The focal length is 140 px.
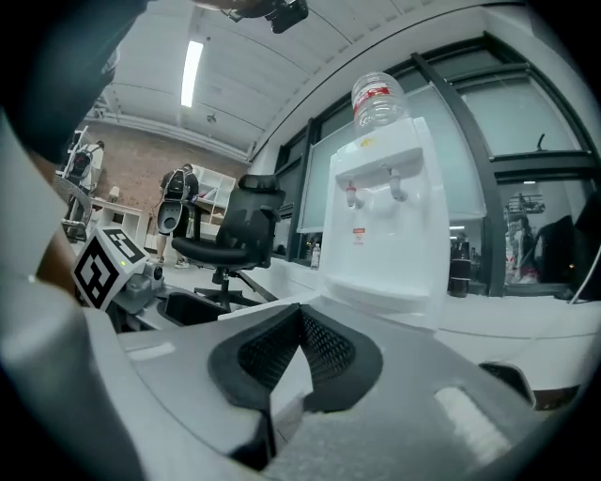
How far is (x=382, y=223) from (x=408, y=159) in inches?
6.16

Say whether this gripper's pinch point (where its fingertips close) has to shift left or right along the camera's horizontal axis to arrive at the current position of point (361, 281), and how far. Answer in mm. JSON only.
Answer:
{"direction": "right", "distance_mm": 137}

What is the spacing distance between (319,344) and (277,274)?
3.898 feet

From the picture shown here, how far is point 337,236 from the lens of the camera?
37.8 cm

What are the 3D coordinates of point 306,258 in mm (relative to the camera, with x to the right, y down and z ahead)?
(63, 250, 1584)

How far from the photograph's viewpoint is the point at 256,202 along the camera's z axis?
1.163 metres

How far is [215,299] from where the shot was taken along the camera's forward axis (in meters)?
0.794

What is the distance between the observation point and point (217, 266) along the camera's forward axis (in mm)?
614

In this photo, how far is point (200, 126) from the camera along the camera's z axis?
7.176 feet

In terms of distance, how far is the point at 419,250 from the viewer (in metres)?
0.221

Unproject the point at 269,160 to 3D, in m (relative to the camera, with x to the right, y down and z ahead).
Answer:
(-0.577, -1.425, 2.421)

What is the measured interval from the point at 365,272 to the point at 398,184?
7.96 inches

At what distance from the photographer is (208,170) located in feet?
8.094

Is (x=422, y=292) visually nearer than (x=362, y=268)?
Yes

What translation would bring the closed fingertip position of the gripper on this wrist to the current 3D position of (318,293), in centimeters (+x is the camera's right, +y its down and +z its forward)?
(5.5, 10.2, 26.2)

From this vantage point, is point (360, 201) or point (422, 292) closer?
point (422, 292)

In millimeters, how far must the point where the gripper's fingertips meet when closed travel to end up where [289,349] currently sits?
34

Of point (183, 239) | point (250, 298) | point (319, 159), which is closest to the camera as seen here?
point (183, 239)

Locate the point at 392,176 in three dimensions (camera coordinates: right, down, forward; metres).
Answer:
(0.181, -0.121, 0.242)

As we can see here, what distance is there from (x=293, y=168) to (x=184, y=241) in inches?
74.49

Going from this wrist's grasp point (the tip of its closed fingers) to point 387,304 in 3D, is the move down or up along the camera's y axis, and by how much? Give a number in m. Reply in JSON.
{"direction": "down", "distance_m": 0.068}

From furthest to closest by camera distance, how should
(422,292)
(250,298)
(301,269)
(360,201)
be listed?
(250,298) → (301,269) → (360,201) → (422,292)

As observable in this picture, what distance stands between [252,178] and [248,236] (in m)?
0.552

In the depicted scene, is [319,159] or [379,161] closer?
[379,161]

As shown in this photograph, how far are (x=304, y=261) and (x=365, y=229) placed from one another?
1.162m

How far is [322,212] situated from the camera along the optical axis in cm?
142.7

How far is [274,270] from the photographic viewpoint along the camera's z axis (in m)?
1.261
